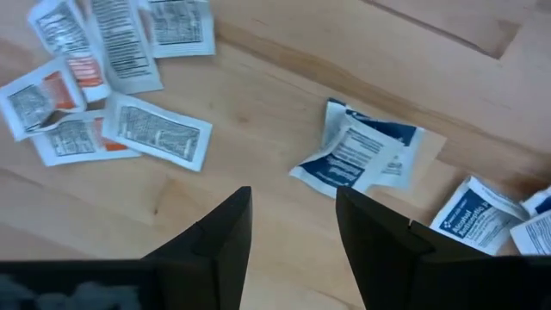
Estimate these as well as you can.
Q: Must the end effector translate rightward to align with the dark blue label @ <336, 172>? Yes or no?
A: Yes
Q: In the wrist camera image, what side-to-side and up-down translation aligns the tool tip with the white packet @ <164, 133> in cm? Count right and up as positive.
A: (-7.6, 0.9)
Q: how far sideways is the blue-printed packet @ <479, 215> from the tool tip
Report lengths in cm. Count right as positive.
A: 11.1
Q: In the picture from the camera on the wrist, what's the up/down difference between the blue-printed packet @ <479, 215> and the gripper's direction line in cm? Count up as positive.
A: -3.6
